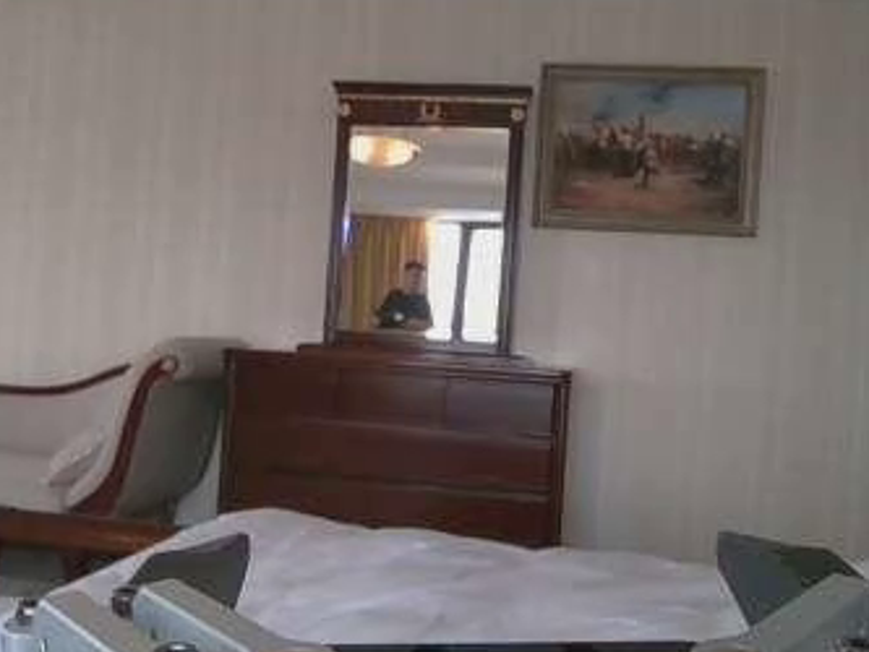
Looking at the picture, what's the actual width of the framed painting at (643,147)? 0.77 m
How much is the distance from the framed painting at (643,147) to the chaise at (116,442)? 2.05 m
